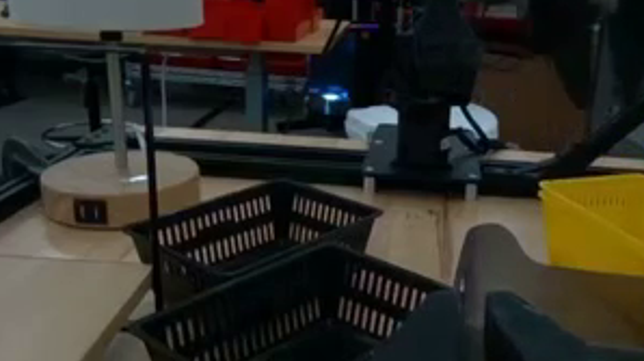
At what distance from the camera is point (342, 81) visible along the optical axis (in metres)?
3.170

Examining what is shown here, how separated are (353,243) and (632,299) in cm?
20.9

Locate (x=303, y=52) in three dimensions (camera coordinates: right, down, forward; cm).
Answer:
(-4.7, -38.9, 218.8)

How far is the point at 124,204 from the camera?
65.5 centimetres

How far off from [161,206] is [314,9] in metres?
1.998

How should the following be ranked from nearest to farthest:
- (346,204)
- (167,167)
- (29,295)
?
(29,295) → (346,204) → (167,167)

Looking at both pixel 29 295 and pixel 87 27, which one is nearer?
pixel 29 295

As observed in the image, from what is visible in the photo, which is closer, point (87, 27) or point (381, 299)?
point (381, 299)

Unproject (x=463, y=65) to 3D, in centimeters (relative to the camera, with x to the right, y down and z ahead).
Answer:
(14.2, -11.3, 68.6)

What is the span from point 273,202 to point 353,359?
20.3cm

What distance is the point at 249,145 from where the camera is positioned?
881mm

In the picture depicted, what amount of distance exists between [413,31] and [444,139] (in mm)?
126

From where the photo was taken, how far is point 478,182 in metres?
0.747

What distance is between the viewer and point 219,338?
432 mm

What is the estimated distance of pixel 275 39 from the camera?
234.9cm

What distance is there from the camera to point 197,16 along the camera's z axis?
2.171ft

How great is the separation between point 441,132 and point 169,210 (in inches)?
11.27

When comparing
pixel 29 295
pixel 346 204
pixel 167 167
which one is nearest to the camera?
pixel 29 295

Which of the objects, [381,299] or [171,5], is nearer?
[381,299]

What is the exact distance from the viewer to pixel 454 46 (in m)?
0.677

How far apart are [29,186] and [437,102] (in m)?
0.416

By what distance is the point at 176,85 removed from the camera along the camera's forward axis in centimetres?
406.6

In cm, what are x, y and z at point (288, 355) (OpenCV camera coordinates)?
(-2.0, 11.3, 45.4)
